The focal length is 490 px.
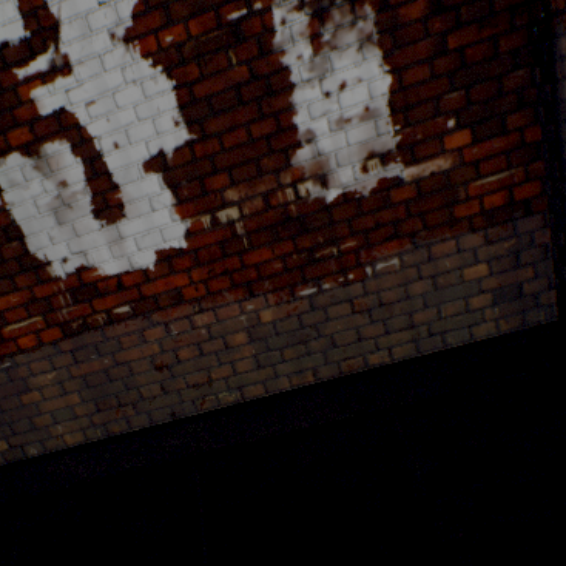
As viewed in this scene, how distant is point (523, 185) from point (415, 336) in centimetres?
97

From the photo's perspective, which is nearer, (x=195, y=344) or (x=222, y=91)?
(x=222, y=91)

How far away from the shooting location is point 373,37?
2705mm

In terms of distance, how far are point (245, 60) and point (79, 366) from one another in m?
1.98

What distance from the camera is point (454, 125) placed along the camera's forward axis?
2855 mm

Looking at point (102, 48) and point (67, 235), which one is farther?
point (67, 235)

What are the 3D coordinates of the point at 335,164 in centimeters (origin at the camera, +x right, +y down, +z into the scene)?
(26, -62, 283)

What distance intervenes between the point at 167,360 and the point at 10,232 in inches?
47.1

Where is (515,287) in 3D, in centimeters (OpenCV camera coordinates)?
(130, 5, 312)

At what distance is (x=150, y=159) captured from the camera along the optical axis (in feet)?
8.88

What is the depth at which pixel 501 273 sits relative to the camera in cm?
309

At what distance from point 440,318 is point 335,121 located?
1290mm

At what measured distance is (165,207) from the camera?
277cm

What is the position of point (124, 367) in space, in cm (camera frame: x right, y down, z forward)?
(-101, 54, 298)

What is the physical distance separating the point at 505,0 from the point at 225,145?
4.80ft

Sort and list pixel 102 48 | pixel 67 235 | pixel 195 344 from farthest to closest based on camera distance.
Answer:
pixel 195 344
pixel 67 235
pixel 102 48

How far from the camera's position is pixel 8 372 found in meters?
2.90

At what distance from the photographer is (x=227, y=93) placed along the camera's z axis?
2.68 m

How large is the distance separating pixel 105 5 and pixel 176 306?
1.58 metres

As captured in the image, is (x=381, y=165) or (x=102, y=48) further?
(x=381, y=165)

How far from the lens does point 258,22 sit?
262 centimetres

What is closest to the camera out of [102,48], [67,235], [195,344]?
[102,48]

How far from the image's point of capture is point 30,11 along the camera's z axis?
2469 mm
